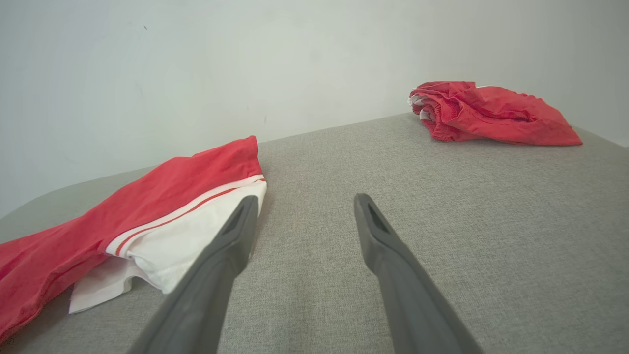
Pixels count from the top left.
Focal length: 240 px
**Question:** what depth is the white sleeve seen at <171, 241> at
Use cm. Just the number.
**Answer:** 19.6

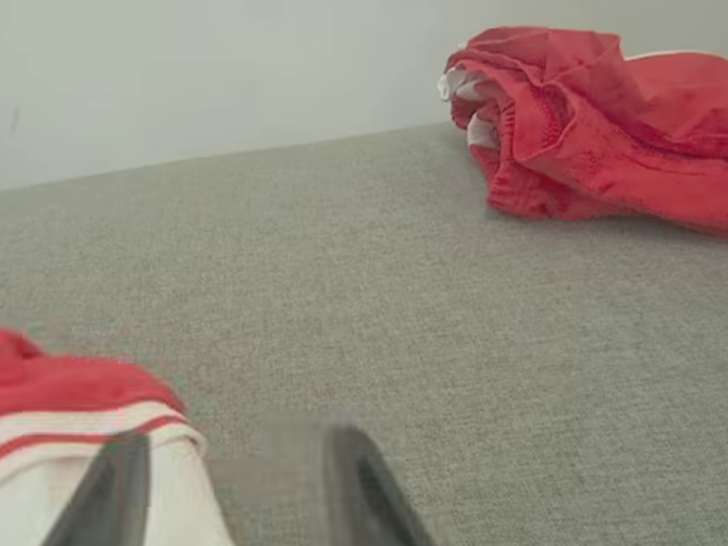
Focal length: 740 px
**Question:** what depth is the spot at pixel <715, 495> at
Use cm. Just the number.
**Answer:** 19.9

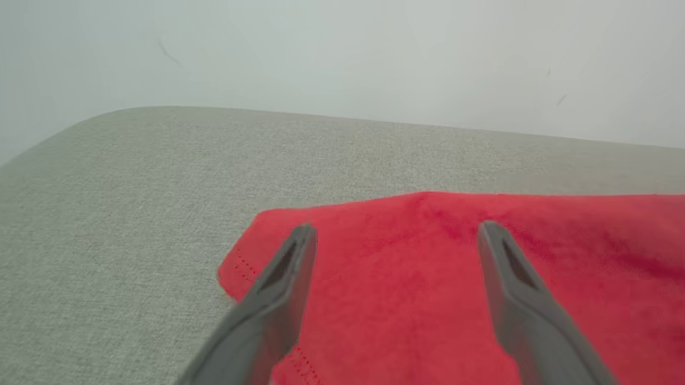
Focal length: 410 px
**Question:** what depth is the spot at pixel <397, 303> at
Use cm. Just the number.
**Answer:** 19.4

